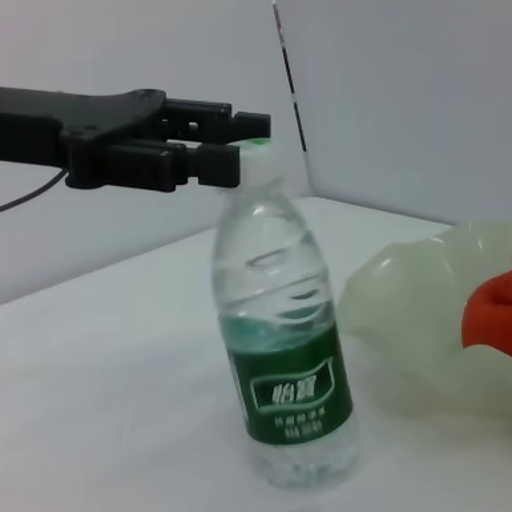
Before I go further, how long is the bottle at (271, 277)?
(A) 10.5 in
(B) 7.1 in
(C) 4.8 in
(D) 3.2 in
B
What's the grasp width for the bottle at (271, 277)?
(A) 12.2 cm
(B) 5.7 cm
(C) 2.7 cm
B
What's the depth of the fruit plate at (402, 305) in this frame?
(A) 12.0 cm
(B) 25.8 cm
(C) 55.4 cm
C
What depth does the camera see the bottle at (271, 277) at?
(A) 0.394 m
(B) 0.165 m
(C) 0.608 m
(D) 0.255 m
A
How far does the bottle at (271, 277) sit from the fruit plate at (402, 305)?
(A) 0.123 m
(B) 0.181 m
B
